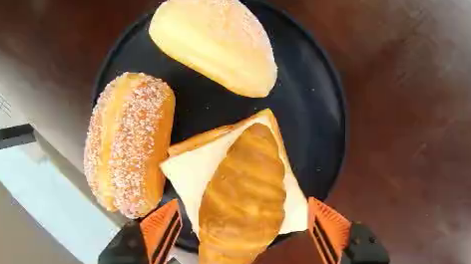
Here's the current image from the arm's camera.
Check the length of the round-topped sugary bun at pixel (217,39). Answer in a sentence.
Answer: The object referred to as the round-topped sugary bun at pixel (217,39) is roughly 9.9 cm long.
What does the long sugary bun at pixel (127,142) measure lengthwise? Answer in a sentence.
Answer: Based on the photo, the length of the long sugary bun at pixel (127,142) is estimated at 12.5 cm.
Which sits further from the lens, the black plate or the croissant? Answer in a sentence.
Answer: Of the croissant and the black plate, the one sitting further away is the black plate.
